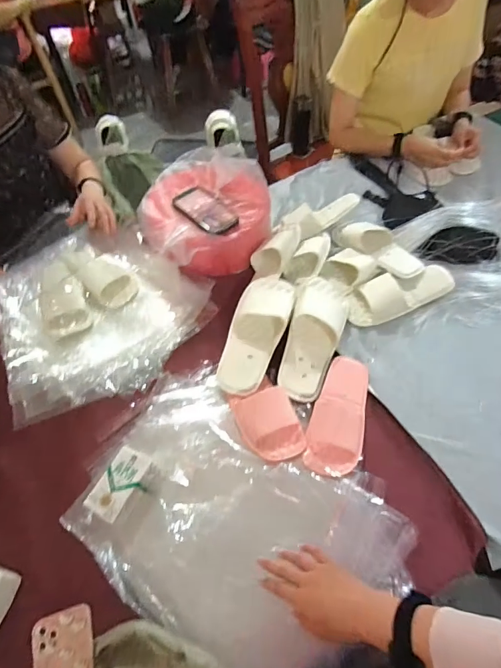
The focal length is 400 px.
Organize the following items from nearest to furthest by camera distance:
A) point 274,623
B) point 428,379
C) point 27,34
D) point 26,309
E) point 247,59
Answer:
point 274,623 → point 428,379 → point 26,309 → point 247,59 → point 27,34

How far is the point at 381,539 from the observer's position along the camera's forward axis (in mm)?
619

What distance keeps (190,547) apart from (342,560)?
8.99 inches

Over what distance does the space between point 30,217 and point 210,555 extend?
878 mm

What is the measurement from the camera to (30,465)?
737 mm

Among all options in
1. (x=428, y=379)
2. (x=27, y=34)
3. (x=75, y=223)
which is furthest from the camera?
(x=27, y=34)

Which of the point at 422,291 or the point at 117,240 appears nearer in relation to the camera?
the point at 422,291

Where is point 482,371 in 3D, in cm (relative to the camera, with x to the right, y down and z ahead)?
(43.9, 7.1, 77.2)

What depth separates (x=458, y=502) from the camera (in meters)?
0.652

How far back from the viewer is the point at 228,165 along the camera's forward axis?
896mm

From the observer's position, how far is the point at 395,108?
1051mm

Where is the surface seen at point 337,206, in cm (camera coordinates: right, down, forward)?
(21.0, -31.0, 97.8)

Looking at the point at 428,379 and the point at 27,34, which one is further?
the point at 27,34

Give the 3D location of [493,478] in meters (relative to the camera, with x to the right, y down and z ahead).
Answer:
(0.394, 0.235, 0.665)

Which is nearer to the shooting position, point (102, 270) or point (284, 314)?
point (284, 314)

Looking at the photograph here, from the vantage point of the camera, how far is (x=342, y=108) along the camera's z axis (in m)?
1.093

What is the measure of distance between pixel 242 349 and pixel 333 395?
0.627ft

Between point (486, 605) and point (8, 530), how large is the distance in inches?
47.46

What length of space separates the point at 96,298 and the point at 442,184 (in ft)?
2.968

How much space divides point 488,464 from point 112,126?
1.300 metres

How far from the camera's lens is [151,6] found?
1.880 m

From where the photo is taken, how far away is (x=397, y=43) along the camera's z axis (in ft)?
3.146

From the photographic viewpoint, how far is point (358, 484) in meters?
0.662
